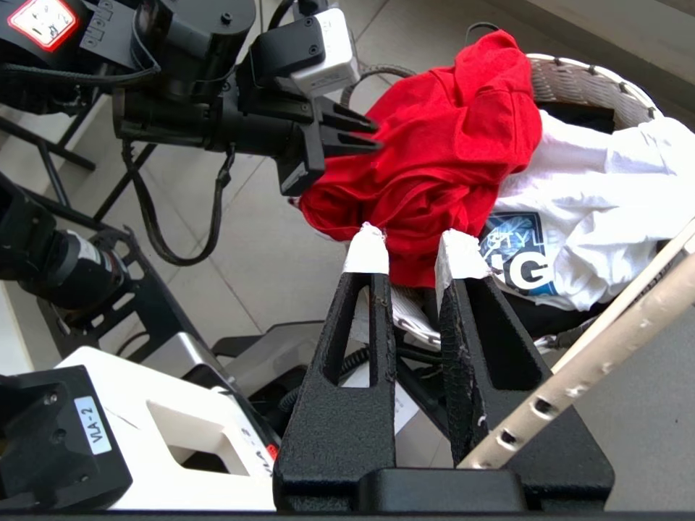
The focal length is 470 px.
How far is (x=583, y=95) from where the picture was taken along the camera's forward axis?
0.518 meters

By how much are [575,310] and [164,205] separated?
1.205 m

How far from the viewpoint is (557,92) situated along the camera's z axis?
1.767ft

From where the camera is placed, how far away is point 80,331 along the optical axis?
0.731m

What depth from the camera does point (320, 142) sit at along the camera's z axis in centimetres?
36.7

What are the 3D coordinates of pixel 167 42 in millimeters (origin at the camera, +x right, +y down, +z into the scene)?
(-105, -128, 283)

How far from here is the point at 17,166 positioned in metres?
1.493

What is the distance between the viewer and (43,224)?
0.607m

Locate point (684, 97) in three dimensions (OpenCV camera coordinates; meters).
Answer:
(0.510, -0.247, 0.681)

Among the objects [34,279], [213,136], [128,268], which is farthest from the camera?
[128,268]

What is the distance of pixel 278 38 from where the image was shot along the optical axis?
0.311m

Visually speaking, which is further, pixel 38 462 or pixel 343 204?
pixel 343 204

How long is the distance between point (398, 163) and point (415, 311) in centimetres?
18.4

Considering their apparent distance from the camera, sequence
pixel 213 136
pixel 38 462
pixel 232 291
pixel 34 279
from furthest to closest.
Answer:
pixel 232 291 → pixel 34 279 → pixel 213 136 → pixel 38 462

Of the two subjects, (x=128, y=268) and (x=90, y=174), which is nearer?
(x=128, y=268)

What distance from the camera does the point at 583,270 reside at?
1.425ft

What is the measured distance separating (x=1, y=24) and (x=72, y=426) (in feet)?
0.753

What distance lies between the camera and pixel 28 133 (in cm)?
135.9

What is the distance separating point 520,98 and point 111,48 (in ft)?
1.160

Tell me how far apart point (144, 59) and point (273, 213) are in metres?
0.845

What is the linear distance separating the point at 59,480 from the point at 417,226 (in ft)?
1.179

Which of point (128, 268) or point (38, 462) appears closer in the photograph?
point (38, 462)

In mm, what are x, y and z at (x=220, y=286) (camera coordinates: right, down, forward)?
(-313, 64, 1198)
